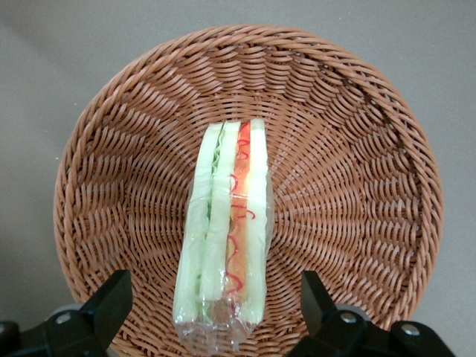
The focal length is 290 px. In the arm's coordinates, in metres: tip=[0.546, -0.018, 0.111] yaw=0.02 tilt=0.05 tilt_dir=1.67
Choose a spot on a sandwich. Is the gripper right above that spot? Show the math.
Sandwich: at (225, 232)
Going straight down, the gripper lands at: (218, 274)
Offset right in the picture ≈ 0.003 m
Offset up in the picture ≈ 0.023 m
Picture right, in the arm's axes = (cos(yaw), sin(yaw)) = (cos(0.02), sin(0.02)) = (1.000, 0.020)
Picture up, in the arm's axes = (-sin(yaw), cos(yaw)) = (-0.020, 1.000)
Move = offset right × picture right + offset up × picture up = 0.003 × (1.000, 0.020) + 0.023 × (-0.020, 1.000) = (0.003, 0.023) m
New position = tip + move = (0.546, -0.018) + (0.003, 0.023) = (0.549, 0.005) m
Length of the move = √(0.003² + 0.023²) = 0.023 m
Lined up (within 0.02 m)? 0.023 ≥ 0.02, so no
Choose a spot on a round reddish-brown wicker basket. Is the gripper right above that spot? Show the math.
Round reddish-brown wicker basket: at (357, 149)
Going straight down, the gripper lands at: (218, 274)
Offset right in the picture ≈ 0.113 m
Offset up in the picture ≈ 0.070 m
Picture right, in the arm's axes = (cos(yaw), sin(yaw)) = (cos(0.02), sin(0.02)) = (1.000, 0.020)
Picture up, in the arm's axes = (-sin(yaw), cos(yaw)) = (-0.020, 1.000)
Move = offset right × picture right + offset up × picture up = 0.113 × (1.000, 0.020) + 0.070 × (-0.020, 1.000) = (0.112, 0.072) m
New position = tip + move = (0.546, -0.018) + (0.112, 0.072) = (0.658, 0.054) m
Length of the move = √(0.112² + 0.072²) = 0.133 m
Lined up (within 0.02 m)? 0.133 ≥ 0.02, so no
